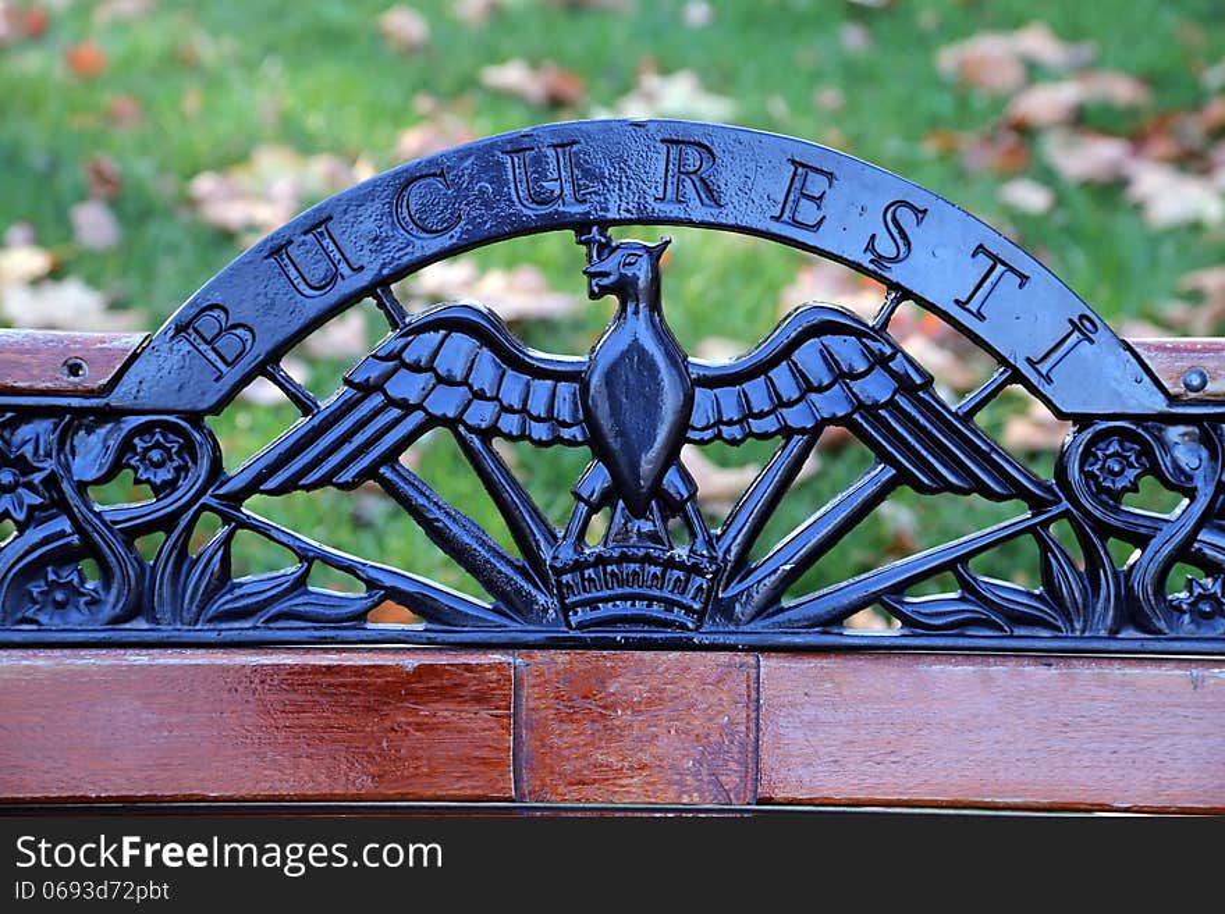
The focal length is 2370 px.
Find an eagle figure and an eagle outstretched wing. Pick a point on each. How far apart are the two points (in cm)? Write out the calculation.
Eagle figure: pixel (634, 402), depth ≈ 103.5 cm
Eagle outstretched wing: pixel (421, 401), depth ≈ 104.9 cm
Difference across the image ≈ 9.4 cm
Depth difference = 104.9 − 103.5 = 1.4 cm
Straight-line distance = √(difference across the image² + depth difference²) = √(9.4² + 1.4²) = 9.5 cm
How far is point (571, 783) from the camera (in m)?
1.08
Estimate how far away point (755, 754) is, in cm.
108.1
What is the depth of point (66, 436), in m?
1.05
